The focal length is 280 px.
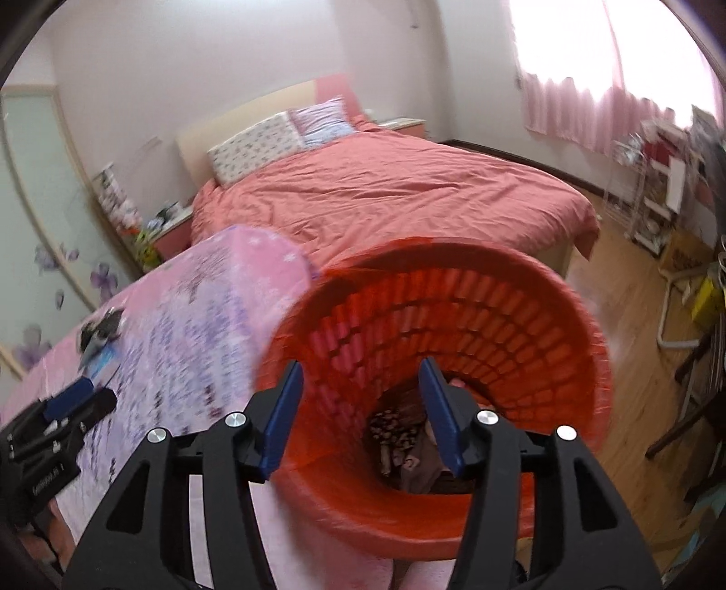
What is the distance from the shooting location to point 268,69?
1.55 metres

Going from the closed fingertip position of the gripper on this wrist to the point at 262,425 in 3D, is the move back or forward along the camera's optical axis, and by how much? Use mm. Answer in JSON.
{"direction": "back", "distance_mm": 55}

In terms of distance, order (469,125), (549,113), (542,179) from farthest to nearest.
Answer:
(469,125) > (549,113) > (542,179)

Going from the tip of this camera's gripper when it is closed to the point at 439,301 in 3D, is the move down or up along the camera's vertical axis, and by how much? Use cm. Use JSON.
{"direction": "up", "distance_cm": 3.0}

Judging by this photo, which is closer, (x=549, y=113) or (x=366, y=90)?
(x=549, y=113)

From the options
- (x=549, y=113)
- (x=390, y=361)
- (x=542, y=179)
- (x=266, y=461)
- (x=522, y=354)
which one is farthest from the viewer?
(x=549, y=113)

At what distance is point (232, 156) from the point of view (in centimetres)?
163.6

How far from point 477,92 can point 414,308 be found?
8.868 feet

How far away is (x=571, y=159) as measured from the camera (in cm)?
154.4

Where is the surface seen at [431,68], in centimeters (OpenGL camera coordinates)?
(68.5, 227.5, -205.0)

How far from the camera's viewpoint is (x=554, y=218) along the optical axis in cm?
67.8

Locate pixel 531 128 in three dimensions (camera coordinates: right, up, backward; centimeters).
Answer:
(137.6, 137.2, -168.1)

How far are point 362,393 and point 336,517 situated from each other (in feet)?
0.75

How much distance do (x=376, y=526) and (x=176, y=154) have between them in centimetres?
240.2

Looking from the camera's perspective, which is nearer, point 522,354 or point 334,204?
point 522,354

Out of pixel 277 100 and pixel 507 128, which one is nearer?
pixel 277 100

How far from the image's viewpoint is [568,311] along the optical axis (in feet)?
0.58

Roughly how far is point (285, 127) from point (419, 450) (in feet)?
6.89

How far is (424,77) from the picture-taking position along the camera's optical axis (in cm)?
209.4

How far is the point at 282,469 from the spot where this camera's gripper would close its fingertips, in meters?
0.09

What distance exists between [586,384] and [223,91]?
243.8 centimetres

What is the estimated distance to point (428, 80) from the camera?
212.1 cm

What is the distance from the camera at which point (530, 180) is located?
0.81 meters

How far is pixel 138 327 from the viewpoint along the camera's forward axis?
0.28 metres

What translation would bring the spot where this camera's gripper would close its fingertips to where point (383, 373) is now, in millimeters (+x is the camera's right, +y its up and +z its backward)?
(26, -69, -237)

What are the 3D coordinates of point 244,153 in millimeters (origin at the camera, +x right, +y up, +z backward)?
(-834, 997, -1657)

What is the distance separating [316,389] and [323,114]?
7.107ft
